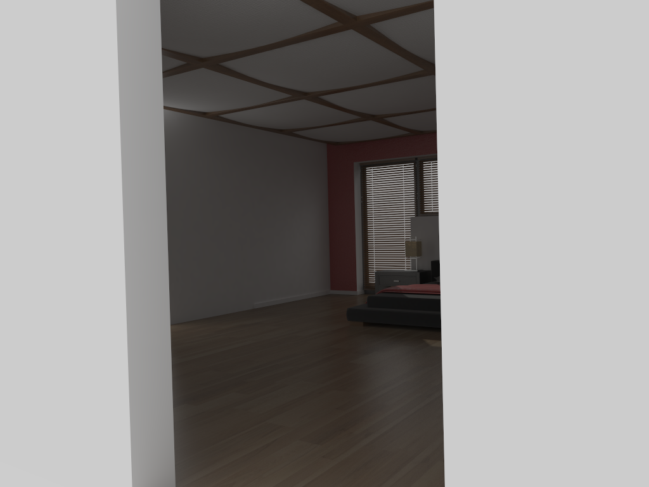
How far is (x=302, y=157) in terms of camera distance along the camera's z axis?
28.2 feet

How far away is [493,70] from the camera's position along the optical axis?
127cm

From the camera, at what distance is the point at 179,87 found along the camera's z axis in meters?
5.06

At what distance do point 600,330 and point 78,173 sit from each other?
1.87 meters

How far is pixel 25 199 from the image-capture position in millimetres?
2377

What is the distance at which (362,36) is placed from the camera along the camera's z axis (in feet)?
13.0

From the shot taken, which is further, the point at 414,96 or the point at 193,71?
the point at 414,96

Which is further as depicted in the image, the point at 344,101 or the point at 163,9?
the point at 344,101

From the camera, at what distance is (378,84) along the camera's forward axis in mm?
5194

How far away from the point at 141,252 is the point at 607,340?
1.58 m

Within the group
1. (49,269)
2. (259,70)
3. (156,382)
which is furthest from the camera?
(259,70)

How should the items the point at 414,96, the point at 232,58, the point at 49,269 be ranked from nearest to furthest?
the point at 49,269 < the point at 232,58 < the point at 414,96

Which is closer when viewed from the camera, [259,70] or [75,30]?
[75,30]

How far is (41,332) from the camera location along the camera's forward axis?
234 centimetres

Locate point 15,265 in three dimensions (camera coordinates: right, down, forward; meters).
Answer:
(-1.34, 0.09, 2.44)

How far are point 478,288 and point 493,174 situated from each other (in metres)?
0.27

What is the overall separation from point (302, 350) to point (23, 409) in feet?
8.65

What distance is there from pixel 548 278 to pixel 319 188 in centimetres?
782

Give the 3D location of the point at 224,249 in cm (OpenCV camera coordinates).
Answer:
(-127, 8, 715)

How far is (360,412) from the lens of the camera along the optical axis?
3120 millimetres

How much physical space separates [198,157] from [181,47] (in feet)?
9.30

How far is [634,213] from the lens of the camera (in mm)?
1128

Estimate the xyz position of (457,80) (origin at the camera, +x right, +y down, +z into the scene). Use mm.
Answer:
(312, -382, 1322)
